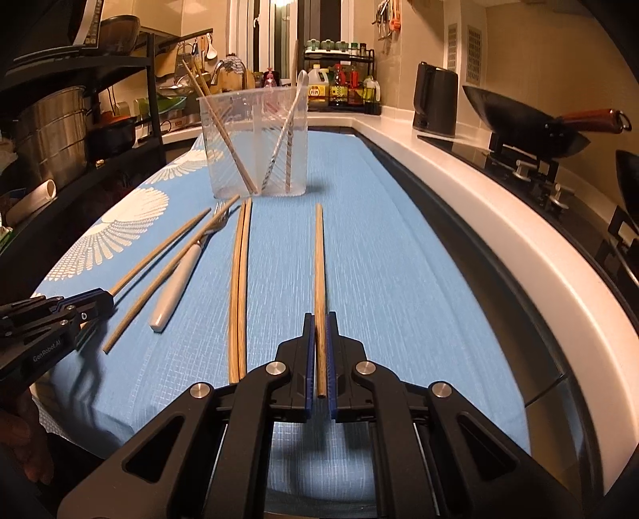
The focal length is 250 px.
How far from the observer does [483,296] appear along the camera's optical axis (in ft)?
0.605

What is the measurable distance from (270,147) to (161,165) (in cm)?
86.5

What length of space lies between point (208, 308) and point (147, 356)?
62 millimetres

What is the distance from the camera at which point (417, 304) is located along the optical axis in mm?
178

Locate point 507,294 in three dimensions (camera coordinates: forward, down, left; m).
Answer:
(0.187, 0.031, -0.184)

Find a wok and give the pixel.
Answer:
(519,120)

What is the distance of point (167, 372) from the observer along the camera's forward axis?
12.4cm

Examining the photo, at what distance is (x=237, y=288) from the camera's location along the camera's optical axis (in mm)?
183

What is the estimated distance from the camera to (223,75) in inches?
35.82

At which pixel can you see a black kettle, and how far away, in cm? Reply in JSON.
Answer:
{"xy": [435, 100], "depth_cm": 58.2}

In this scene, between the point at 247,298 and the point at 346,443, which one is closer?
the point at 346,443

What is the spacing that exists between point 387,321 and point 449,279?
0.269 feet

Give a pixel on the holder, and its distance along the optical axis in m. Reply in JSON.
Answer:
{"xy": [256, 140], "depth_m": 0.286}

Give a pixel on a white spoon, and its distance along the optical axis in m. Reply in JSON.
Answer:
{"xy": [302, 82], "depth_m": 0.253}

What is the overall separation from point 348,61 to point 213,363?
1.521 metres

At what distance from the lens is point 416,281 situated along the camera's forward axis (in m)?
0.198

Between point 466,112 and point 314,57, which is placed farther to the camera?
point 314,57

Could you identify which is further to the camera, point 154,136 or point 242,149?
point 154,136

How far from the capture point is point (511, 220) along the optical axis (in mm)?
182

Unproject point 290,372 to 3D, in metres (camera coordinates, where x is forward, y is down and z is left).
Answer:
(0.079, 0.038, 0.010)

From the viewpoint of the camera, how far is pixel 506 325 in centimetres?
15.7
